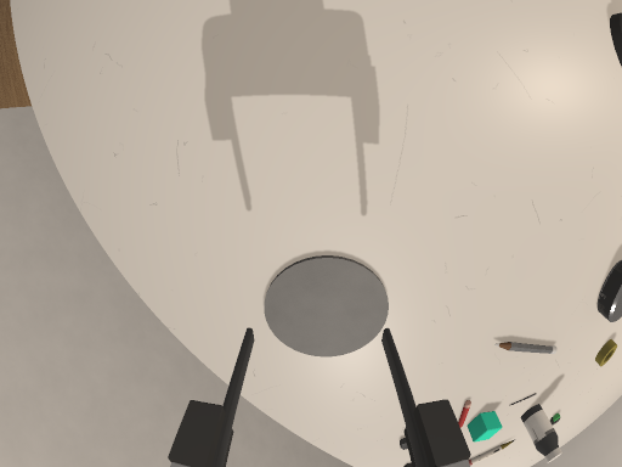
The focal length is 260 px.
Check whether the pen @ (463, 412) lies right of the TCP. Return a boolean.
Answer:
true
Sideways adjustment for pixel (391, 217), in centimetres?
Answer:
right: 5.0 cm
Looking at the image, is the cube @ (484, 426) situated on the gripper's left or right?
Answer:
right
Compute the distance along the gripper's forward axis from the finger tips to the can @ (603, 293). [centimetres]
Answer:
4.1 cm
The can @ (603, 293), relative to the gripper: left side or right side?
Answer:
right
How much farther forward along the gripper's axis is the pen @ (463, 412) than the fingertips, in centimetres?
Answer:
5.0 cm
